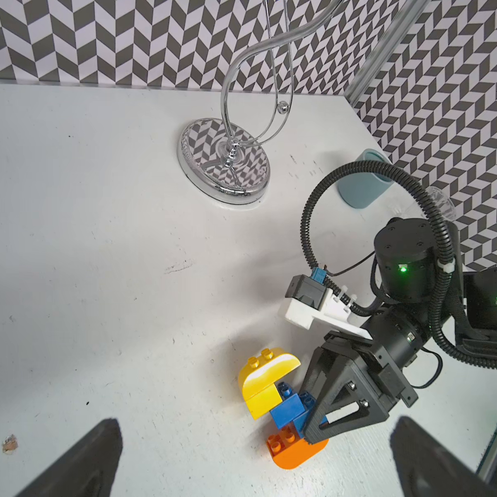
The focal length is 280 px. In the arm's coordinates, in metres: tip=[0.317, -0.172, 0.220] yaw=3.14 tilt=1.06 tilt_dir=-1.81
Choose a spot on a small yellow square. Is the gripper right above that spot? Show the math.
Small yellow square: pixel (266, 399)
Where the gripper would land: (153, 435)
Gap right in the picture ≈ 0.095 m
Gap up in the picture ≈ 0.028 m
Picture right, in the arm's axes = (cos(yaw), sin(yaw)) = (cos(3.14), sin(3.14)) = (-1.000, 0.002)
Picture up, in the arm's axes = (-sin(yaw), cos(yaw)) = (-0.002, -1.000)
Move = gap right × picture right + gap up × picture up = 0.095 × (-1.000, 0.002) + 0.028 × (-0.002, -1.000) = (-0.095, -0.028) m
New position = tip + move = (0.317, -0.172) + (-0.095, -0.028) = (0.222, -0.200) m
Length of the move = √((-0.095)² + (-0.028)²) = 0.099 m
Lined up (within 0.02 m)? 0.099 ≥ 0.02, so no
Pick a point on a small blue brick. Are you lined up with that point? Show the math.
Small blue brick: pixel (288, 409)
Where the gripper would land: (153, 435)
Gap right in the picture ≈ 0.116 m
Gap up in the picture ≈ 0.020 m
Picture right, in the arm's axes = (cos(yaw), sin(yaw)) = (cos(3.14), sin(3.14)) = (-1.000, 0.002)
Picture up, in the arm's axes = (-sin(yaw), cos(yaw)) = (-0.002, -1.000)
Move = gap right × picture right + gap up × picture up = 0.116 × (-1.000, 0.002) + 0.020 × (-0.002, -1.000) = (-0.116, -0.020) m
New position = tip + move = (0.317, -0.172) + (-0.116, -0.020) = (0.201, -0.192) m
Length of the move = √((-0.116)² + (-0.020)²) = 0.118 m
Lined up (within 0.02 m)? 0.118 ≥ 0.02, so no
